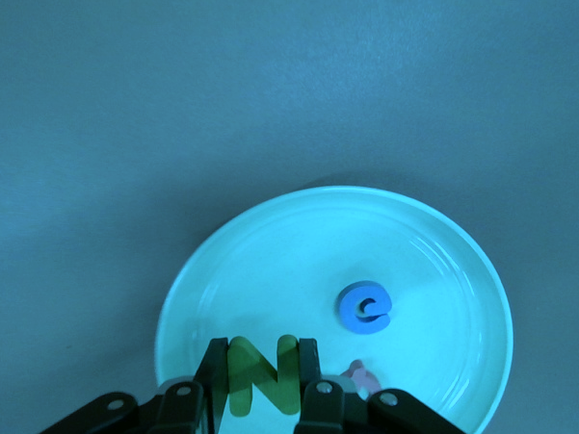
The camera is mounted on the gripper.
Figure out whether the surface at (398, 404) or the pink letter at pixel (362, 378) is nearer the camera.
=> the surface at (398, 404)
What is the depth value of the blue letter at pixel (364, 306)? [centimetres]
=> approx. 21.5 centimetres
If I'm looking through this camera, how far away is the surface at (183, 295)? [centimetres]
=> approx. 20.0 centimetres
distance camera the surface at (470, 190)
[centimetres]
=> approx. 21.4 centimetres
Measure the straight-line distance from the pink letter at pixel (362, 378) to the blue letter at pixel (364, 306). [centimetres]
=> approx. 4.7 centimetres
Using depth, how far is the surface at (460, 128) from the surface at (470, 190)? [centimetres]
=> approx. 3.5 centimetres
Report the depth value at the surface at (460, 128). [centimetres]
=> approx. 20.7 centimetres
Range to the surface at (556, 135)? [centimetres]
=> approx. 20.8 centimetres
